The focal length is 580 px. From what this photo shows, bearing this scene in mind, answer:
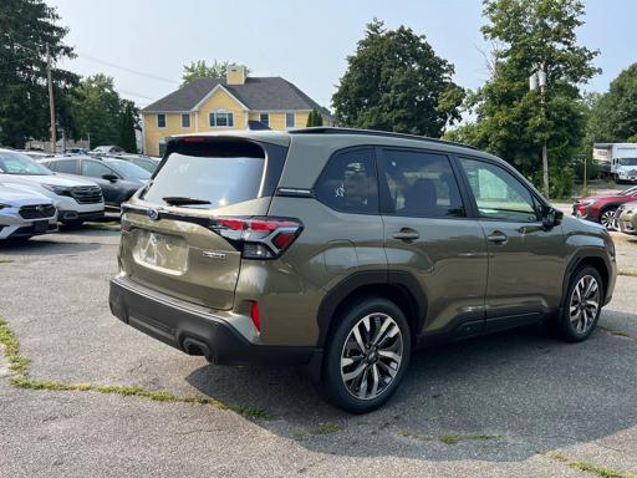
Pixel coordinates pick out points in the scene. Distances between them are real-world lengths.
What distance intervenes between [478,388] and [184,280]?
2.34 metres

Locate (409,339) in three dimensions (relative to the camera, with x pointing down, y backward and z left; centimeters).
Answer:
(71, -404, -65)

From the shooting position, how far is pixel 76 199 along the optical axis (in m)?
13.1

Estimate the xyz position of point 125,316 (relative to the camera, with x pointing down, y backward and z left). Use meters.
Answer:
(0.56, -4.20, 1.38)

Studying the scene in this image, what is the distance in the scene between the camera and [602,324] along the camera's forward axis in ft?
20.7

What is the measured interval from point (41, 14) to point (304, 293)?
5761 centimetres

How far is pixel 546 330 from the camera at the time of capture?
583 cm

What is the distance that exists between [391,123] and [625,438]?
58.2 m

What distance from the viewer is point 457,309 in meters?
4.34

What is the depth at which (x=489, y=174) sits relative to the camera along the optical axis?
4.91 metres

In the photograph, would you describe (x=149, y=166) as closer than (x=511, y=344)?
No

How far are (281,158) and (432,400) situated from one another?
6.69ft

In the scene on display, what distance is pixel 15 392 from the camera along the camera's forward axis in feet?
13.8

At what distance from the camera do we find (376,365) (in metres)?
3.90

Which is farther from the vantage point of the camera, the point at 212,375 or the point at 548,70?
the point at 548,70

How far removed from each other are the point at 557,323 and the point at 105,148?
50576 mm

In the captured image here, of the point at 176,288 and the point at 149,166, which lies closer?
the point at 176,288

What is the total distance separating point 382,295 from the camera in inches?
156

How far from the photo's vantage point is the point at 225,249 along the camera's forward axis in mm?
3435

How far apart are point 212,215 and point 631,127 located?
241 feet

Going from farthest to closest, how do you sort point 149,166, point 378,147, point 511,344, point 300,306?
point 149,166, point 511,344, point 378,147, point 300,306

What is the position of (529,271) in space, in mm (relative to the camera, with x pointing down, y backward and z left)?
(285, -4901, -1824)

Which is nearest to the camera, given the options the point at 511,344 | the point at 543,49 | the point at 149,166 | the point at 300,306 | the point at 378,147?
the point at 300,306
